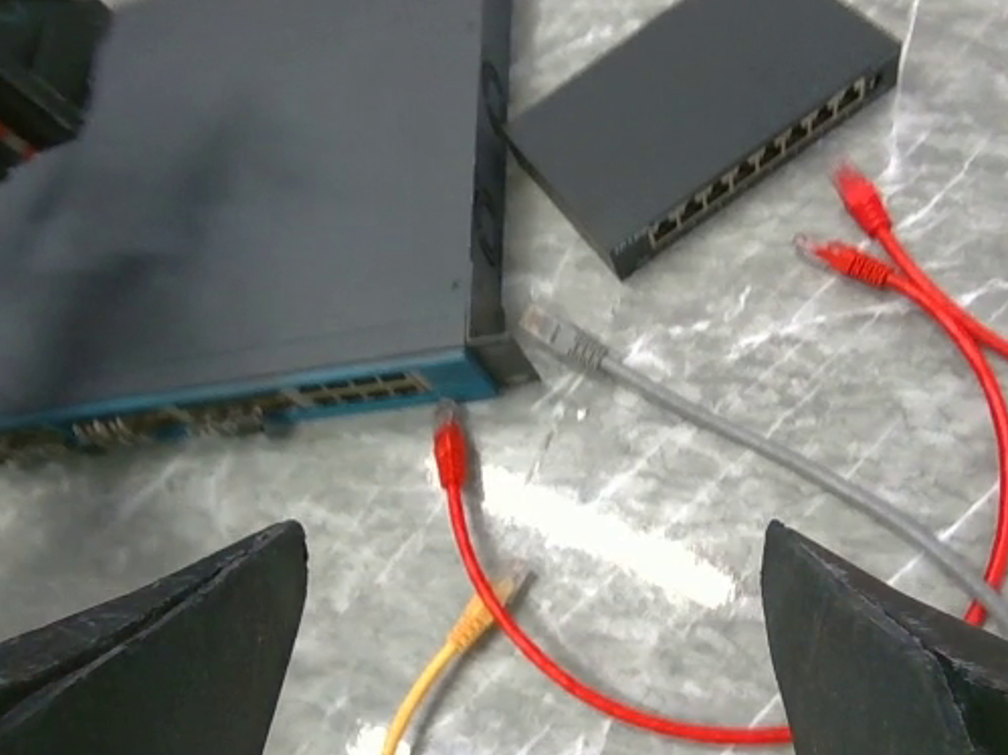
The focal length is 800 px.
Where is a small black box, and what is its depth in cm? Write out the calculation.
Position in the image: (758, 63)
Opposite edges: (558, 206), (842, 3)
Size in the image = sqrt((842 - 558)**2 + (206 - 3)**2) = 349 px
True size ~ 16.0 cm
Distance from the camera = focal length * true size / size in the image = 800 * 16.0 / 349 = 36.7 cm
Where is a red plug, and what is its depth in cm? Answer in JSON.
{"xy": [857, 190], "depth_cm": 34.2}
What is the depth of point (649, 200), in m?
0.352
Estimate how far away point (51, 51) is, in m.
0.342
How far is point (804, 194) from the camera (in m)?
0.360
